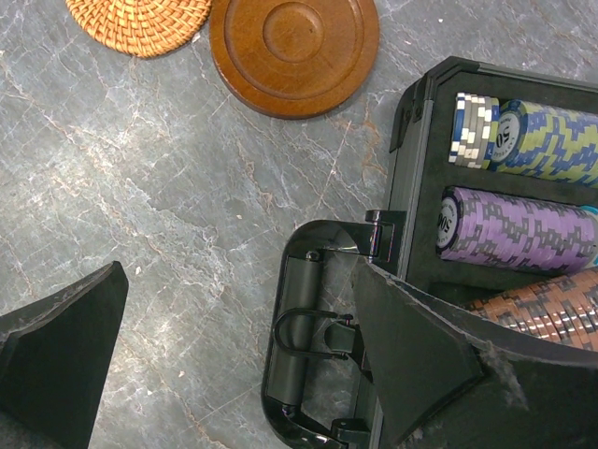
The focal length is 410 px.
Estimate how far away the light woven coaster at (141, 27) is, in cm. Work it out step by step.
Actual size ≈ 7.5 cm
Edges: (83, 28), (199, 28)
Apparent size = 199 - 83 = 116 px
Distance = focal length * actual size / apparent size = 410 * 7.5 / 116 = 26.5 cm
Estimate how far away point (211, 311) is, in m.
0.27
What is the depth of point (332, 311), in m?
0.24
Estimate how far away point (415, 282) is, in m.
0.22
